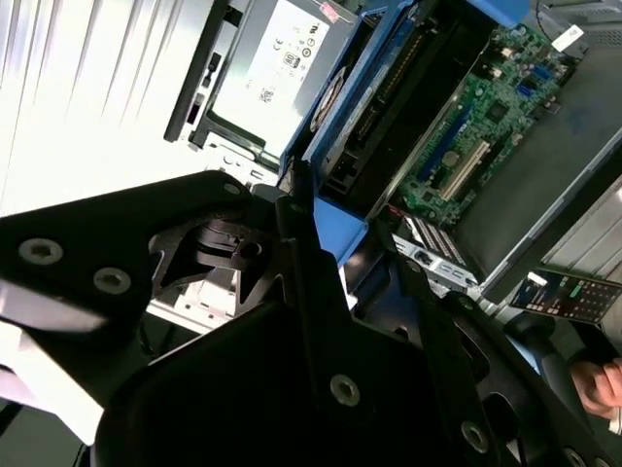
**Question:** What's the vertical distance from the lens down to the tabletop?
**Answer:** 49.1 cm

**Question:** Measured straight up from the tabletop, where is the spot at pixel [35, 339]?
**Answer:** 44.4 cm

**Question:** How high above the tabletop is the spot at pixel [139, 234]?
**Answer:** 42.2 cm

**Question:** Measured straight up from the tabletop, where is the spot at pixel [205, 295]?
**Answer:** 1.8 cm

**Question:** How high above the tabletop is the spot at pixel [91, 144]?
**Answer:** 0.0 cm

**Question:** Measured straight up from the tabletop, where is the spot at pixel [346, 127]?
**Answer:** 34.5 cm

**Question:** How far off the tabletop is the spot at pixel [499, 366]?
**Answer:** 41.5 cm

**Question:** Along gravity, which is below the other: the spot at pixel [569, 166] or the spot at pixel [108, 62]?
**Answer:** The spot at pixel [108, 62]

